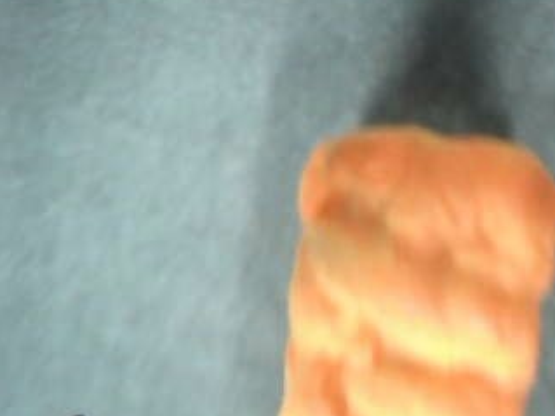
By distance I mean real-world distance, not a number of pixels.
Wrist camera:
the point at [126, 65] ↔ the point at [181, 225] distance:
4 centimeters
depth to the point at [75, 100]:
21 centimeters
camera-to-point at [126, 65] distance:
21 centimeters
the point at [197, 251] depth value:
21 centimeters
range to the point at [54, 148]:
21 centimeters
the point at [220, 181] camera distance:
20 centimeters
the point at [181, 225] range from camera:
21 centimeters
